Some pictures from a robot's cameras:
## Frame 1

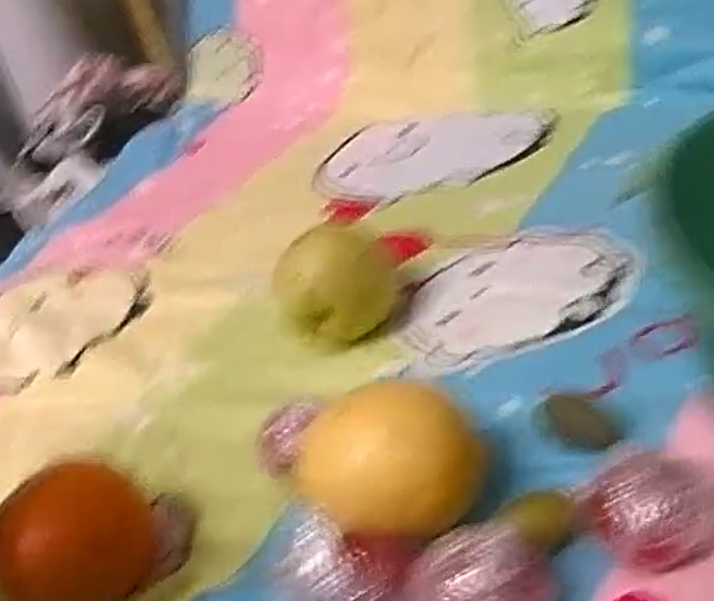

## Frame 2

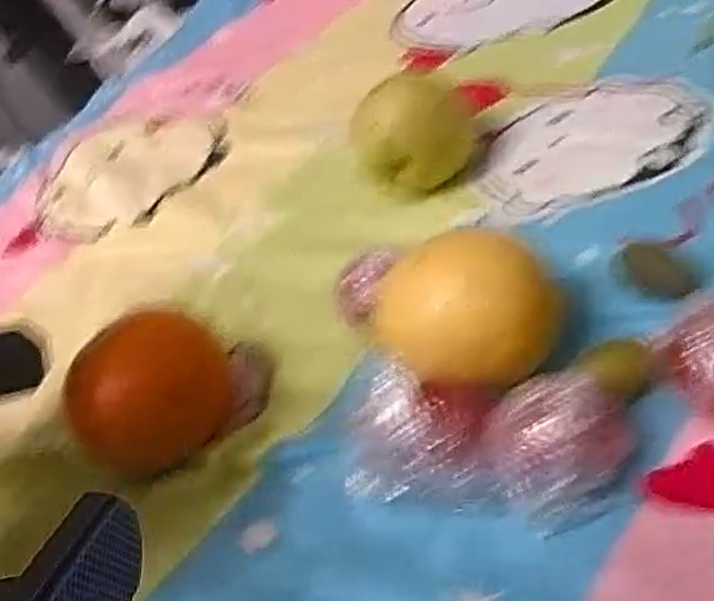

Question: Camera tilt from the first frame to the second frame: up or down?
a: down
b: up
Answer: a

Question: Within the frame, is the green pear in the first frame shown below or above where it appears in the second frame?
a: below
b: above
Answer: a

